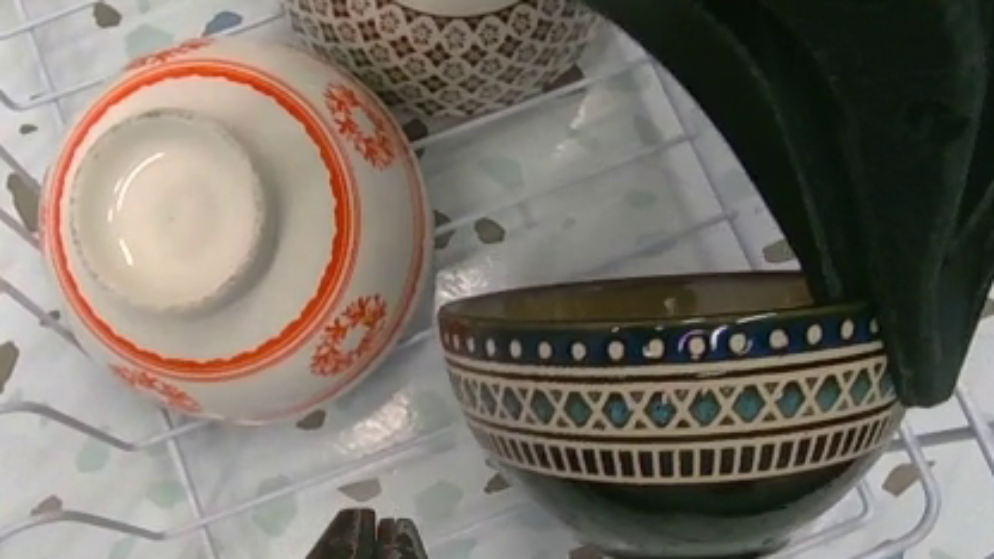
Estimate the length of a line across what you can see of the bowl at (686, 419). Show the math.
True span ≈ 8.7 cm
Edges: (476, 435), (896, 406)
Apparent span = √((896 − 476)² + (435 − 406)²) = 421 px
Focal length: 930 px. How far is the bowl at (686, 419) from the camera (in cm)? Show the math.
Depth = focal length × true span ÷ apparent span = 930 × 8.7 ÷ 421 = 19.2 cm
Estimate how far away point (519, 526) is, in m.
0.30
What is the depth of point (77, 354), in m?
0.32
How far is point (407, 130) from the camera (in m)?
0.32
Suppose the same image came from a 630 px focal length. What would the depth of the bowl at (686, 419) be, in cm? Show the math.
Depth = focal length × true span ÷ apparent span = 630 × 8.7 ÷ 421 = 13.0 cm
